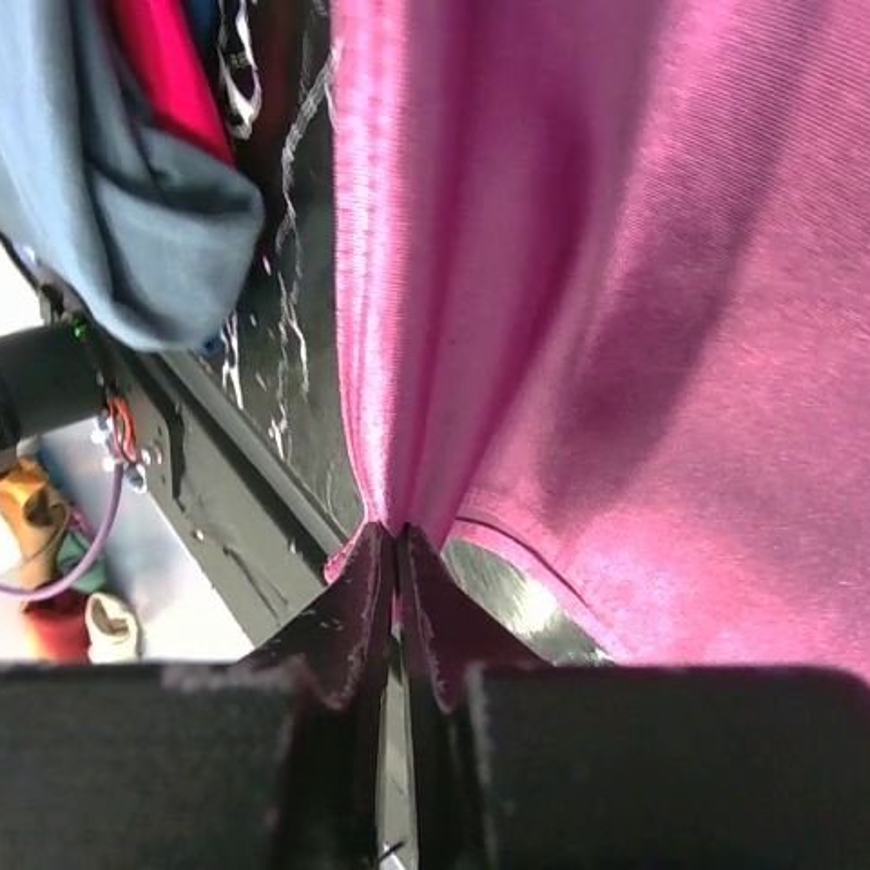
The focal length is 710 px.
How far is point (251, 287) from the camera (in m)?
0.27
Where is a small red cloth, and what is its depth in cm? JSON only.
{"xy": [153, 28], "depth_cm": 21.4}
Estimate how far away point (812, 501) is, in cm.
12.4
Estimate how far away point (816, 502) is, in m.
0.12
